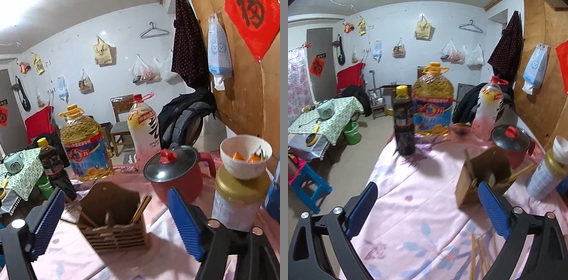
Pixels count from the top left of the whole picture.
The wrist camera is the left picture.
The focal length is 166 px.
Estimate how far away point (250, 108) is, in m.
0.538
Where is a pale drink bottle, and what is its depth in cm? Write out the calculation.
Position in the image: (143, 129)
Opposite edges: (131, 135), (158, 130)
Size in pixels = √((158 − 131)² + (135 − 130)²) = 27 px
True size ≈ 9.3 cm
Distance = focal length × true size ÷ size in pixels = 166 × 9.3 ÷ 27 = 57.2 cm
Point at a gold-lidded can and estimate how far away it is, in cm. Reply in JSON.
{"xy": [237, 203], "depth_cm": 24.0}
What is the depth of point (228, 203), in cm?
25.8
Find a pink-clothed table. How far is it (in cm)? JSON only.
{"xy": [73, 268], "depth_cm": 34.1}
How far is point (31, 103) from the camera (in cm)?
282.0
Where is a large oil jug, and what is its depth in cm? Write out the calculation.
Position in the image: (85, 151)
Opposite edges: (63, 148), (102, 136)
Size in pixels = √((102 − 63)² + (148 − 136)²) = 41 px
True size ≈ 15.6 cm
Distance = focal length × true size ÷ size in pixels = 166 × 15.6 ÷ 41 = 63.2 cm
